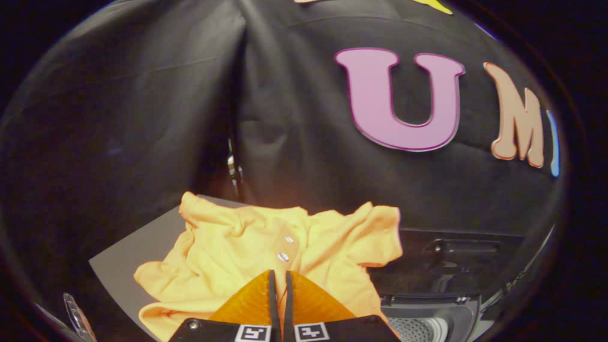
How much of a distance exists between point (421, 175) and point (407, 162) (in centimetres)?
5.6

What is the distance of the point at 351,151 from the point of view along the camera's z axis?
52.3 centimetres

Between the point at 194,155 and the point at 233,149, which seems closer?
the point at 194,155

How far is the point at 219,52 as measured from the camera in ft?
1.272

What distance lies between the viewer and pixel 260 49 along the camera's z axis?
443 mm

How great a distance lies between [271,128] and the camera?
0.549m

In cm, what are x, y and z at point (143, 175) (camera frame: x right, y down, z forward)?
(-33.7, -0.2, 31.5)

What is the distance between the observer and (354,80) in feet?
1.402

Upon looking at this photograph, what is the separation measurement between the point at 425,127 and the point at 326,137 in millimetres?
269

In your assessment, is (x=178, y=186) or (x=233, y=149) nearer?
(x=178, y=186)

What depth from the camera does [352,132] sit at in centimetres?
50.2

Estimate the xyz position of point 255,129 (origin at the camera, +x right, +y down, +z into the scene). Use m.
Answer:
(-0.136, -0.142, 0.552)

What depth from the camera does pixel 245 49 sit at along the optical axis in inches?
17.40

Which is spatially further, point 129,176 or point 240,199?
point 240,199

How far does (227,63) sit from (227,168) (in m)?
0.345

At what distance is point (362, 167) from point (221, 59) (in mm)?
501

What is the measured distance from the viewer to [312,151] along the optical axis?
1.867ft
